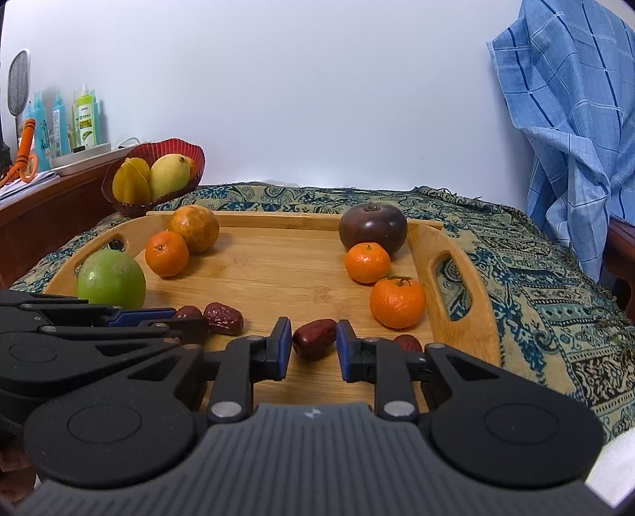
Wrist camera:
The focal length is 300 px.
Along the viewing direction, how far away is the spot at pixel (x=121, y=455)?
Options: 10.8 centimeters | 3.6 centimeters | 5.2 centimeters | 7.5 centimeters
3.6 centimeters
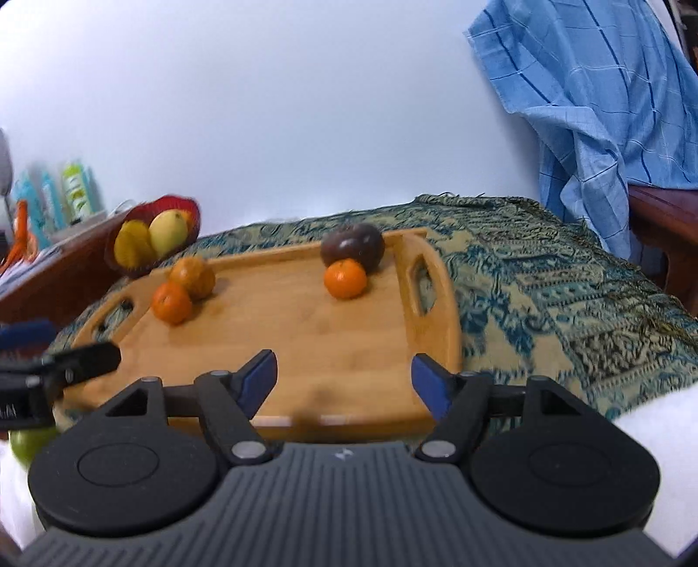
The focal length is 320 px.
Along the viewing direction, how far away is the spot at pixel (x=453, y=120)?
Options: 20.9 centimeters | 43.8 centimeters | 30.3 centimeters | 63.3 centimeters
63.3 centimeters
